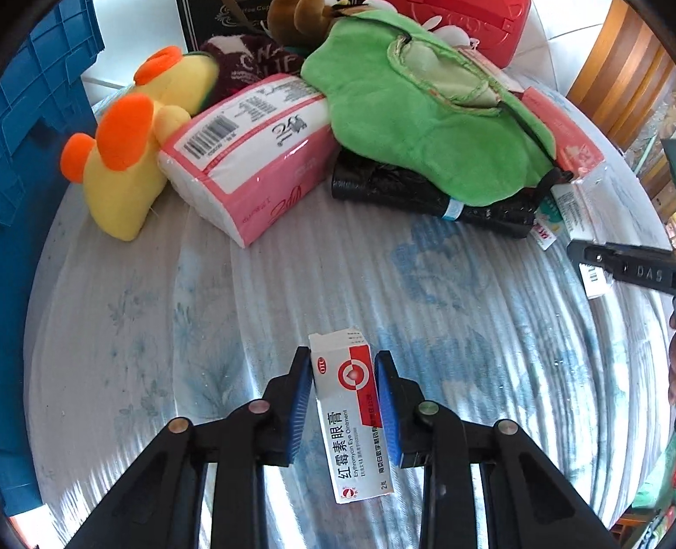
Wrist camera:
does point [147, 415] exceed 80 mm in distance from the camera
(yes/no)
Yes
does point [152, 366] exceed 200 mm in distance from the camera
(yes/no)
No
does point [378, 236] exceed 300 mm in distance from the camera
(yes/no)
No
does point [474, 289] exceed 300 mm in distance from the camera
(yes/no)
No
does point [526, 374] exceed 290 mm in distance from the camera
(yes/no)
No
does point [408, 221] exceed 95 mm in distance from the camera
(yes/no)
Yes
